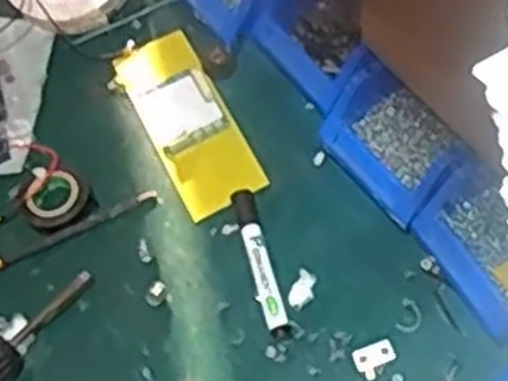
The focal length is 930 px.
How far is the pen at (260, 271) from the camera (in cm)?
75.3
